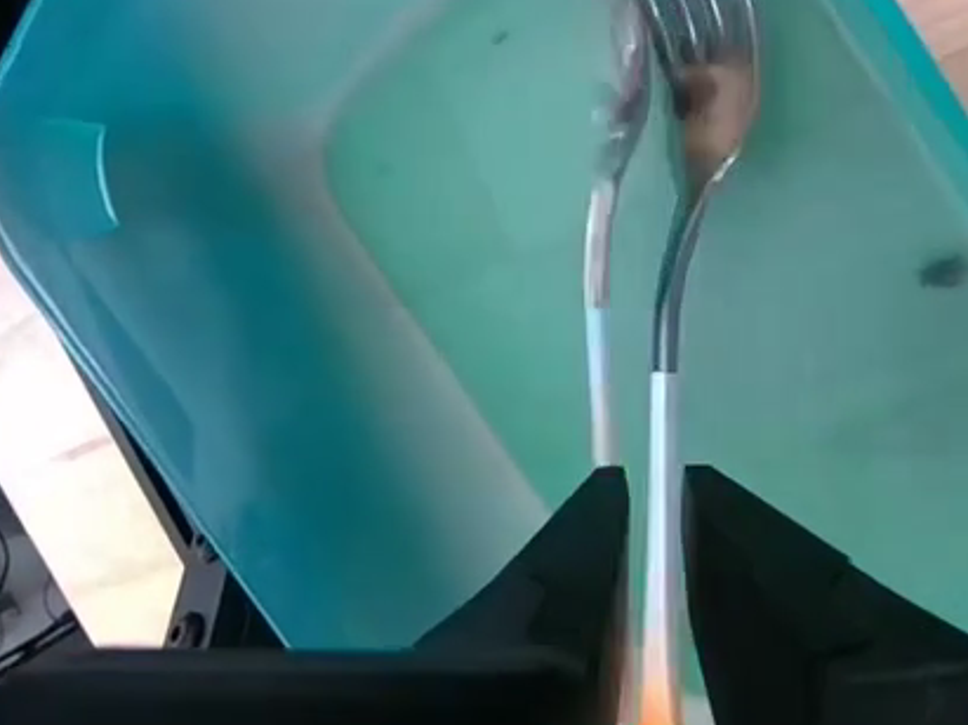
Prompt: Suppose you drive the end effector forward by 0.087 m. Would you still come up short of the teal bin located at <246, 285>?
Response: No

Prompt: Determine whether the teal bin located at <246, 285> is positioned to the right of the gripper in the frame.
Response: No

